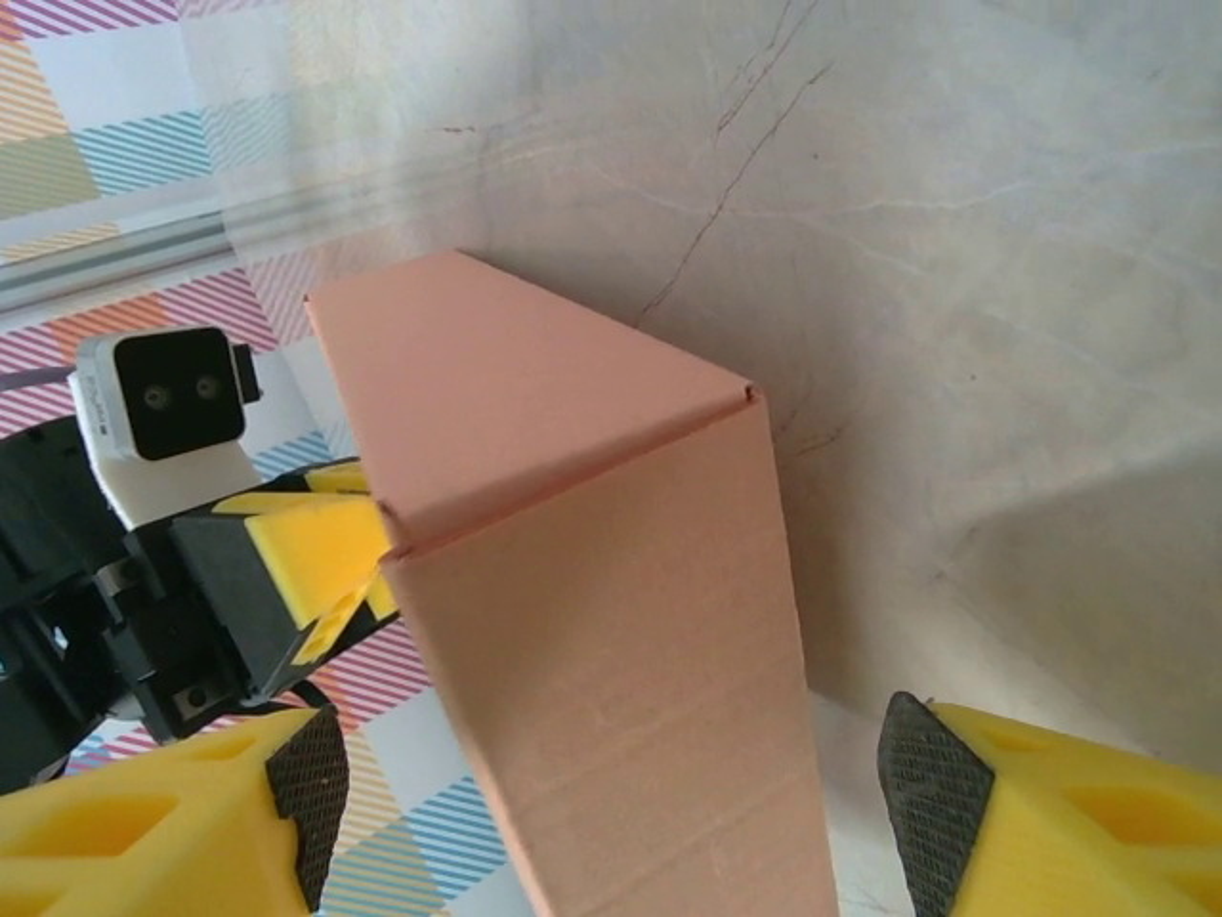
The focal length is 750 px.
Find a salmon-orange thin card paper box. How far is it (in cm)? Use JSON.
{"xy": [569, 472], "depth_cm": 8.1}
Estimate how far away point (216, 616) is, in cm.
22.9
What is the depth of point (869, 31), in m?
0.078
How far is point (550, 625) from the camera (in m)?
0.086
